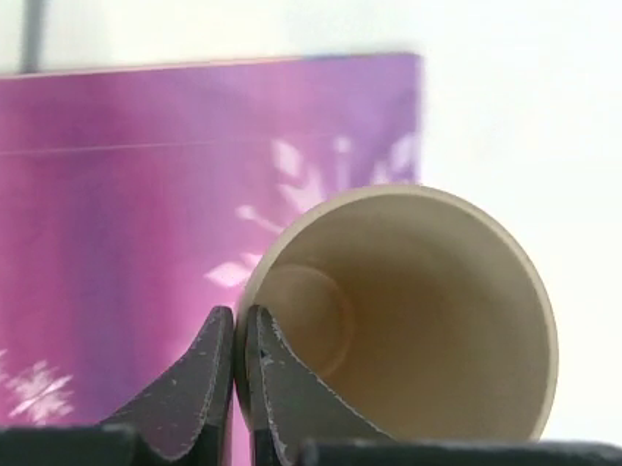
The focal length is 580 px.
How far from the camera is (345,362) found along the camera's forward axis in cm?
22.2

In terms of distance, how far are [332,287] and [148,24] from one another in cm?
22.4

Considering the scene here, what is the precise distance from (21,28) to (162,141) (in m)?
0.110

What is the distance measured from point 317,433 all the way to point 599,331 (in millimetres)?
402

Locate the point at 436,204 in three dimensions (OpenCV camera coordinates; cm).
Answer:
(3.4, -0.8, 16.1)

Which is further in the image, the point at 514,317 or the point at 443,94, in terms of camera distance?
the point at 443,94

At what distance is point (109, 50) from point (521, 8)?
0.263m

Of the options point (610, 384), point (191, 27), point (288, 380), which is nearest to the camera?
point (288, 380)

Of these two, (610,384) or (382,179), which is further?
(610,384)

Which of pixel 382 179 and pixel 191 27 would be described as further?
pixel 382 179

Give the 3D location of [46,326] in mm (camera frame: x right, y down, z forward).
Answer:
(-173, 61, 361)

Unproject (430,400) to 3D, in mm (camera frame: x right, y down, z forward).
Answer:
(38, 53, 186)

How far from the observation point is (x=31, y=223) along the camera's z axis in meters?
0.352

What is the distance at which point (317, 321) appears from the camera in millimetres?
224

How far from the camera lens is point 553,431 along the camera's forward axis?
426 millimetres

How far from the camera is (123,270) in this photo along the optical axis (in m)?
0.364

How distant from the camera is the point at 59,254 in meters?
0.356

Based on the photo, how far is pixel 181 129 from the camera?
358mm

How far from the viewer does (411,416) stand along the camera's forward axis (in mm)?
188

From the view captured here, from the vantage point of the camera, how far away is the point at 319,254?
20.9 cm

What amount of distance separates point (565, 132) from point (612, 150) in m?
0.036

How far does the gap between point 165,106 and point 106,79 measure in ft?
0.130

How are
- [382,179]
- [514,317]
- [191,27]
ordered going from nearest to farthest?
1. [514,317]
2. [191,27]
3. [382,179]
